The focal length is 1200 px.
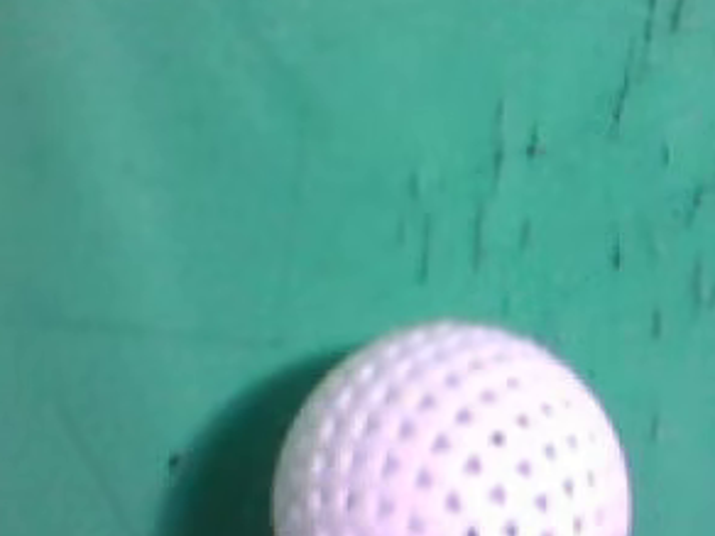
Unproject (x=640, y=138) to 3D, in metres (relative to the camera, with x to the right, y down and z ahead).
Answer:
(0.037, -0.017, 0.156)

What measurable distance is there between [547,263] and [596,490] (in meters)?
0.04

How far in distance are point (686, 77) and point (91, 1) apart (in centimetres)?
7.7

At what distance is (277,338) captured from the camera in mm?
164

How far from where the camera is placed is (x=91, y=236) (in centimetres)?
16.3

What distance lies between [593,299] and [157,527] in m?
0.07

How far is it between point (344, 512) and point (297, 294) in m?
0.04

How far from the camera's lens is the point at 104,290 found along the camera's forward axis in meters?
0.16

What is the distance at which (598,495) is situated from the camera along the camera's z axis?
0.13m

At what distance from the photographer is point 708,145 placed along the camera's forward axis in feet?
0.51

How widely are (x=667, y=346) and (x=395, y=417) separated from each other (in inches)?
1.95

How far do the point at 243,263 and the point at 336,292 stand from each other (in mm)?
13

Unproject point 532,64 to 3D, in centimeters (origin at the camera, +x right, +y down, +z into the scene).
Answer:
(2.3, -2.7, 15.6)

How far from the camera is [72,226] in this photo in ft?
0.54

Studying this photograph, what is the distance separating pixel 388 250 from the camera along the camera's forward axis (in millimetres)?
161

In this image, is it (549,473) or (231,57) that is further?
(231,57)

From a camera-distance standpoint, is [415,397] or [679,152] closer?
[415,397]

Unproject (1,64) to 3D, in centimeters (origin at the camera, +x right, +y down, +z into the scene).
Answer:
(-4.5, -2.6, 16.0)

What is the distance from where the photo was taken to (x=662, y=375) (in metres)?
0.16

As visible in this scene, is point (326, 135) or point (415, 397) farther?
point (326, 135)

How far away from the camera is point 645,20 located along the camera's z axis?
15.4cm
